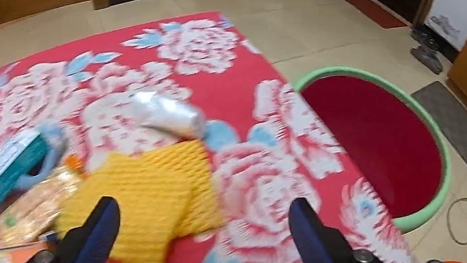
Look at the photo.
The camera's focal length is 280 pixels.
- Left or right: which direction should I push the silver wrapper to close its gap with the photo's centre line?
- Right.
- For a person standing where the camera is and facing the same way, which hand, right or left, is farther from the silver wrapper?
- Right.
